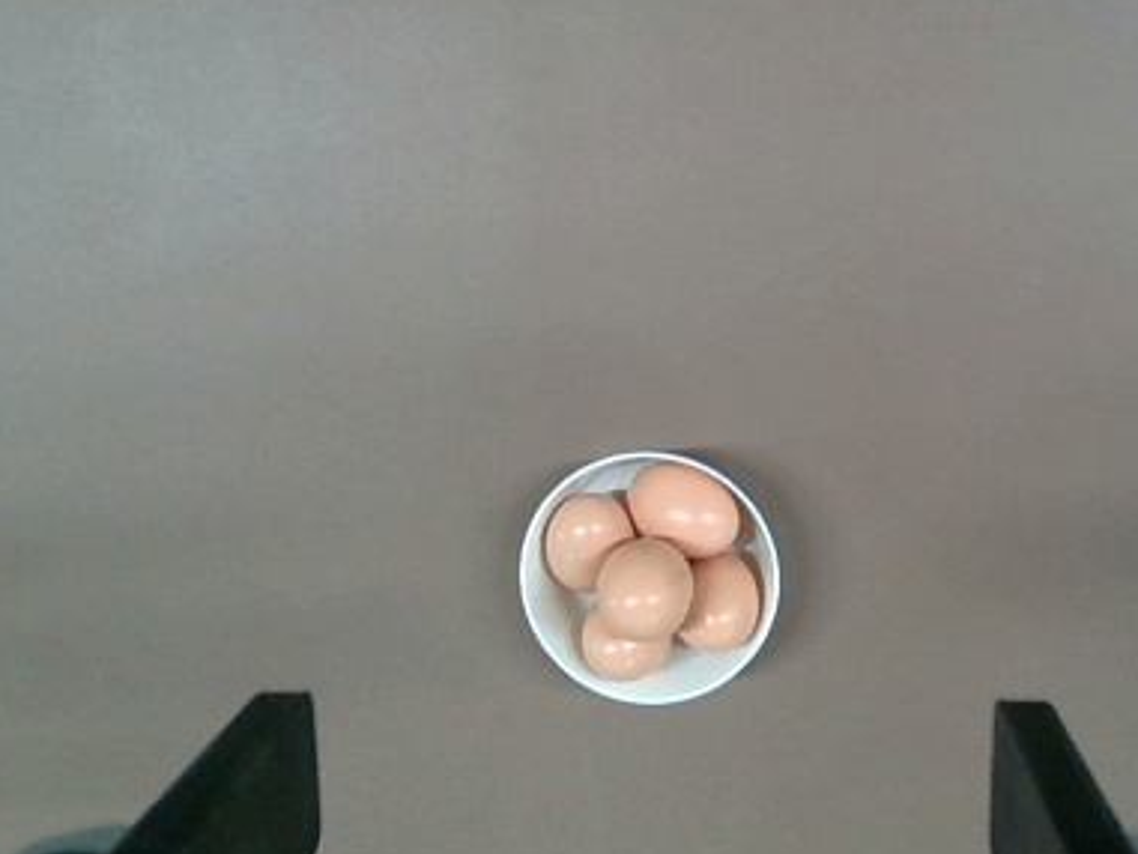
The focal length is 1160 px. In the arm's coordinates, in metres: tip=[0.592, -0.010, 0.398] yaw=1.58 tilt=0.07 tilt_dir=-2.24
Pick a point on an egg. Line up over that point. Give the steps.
Egg: pixel (682, 506)
Going straight down, the gripper lands at: (752, 363)
Error right in the image ≈ -0.032 m
Error up in the image ≈ -0.059 m
Image right, in the arm's axes = (cos(yaw), sin(yaw)) = (cos(1.58), sin(1.58)) = (-0.009, 1.000)
Image up, in the arm's axes = (-sin(yaw), cos(yaw)) = (-1.000, -0.009)
Move = error right · image right + error up · image up = -0.032 · (-0.009, 1.000) + (-0.059) · (-1.000, -0.009) = (0.059, -0.031) m
Goal = tip + move = (0.592, -0.010) + (0.059, -0.031) = (0.651, -0.041) m
Distance to move = √(0.059² + (-0.031)²) = 0.067 m
Lined up before the move (within 0.02 m)? 0.067 ≥ 0.02, so no
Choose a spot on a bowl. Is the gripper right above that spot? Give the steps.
Bowl: pixel (557, 610)
Going straight down, the gripper lands at: (752, 363)
Error right in the image ≈ -0.094 m
Error up in the image ≈ -0.113 m
Image right, in the arm's axes = (cos(yaw), sin(yaw)) = (cos(1.58), sin(1.58)) = (-0.009, 1.000)
Image up, in the arm's axes = (-sin(yaw), cos(yaw)) = (-1.000, -0.009)
Move = error right · image right + error up · image up = -0.094 · (-0.009, 1.000) + (-0.113) · (-1.000, -0.009) = (0.114, -0.093) m
Goal = tip + move = (0.592, -0.010) + (0.114, -0.093) = (0.706, -0.103) m
Distance to move = √(0.114² + (-0.093)²) = 0.147 m
Lined up (within 0.02 m)? 0.147 ≥ 0.02, so no
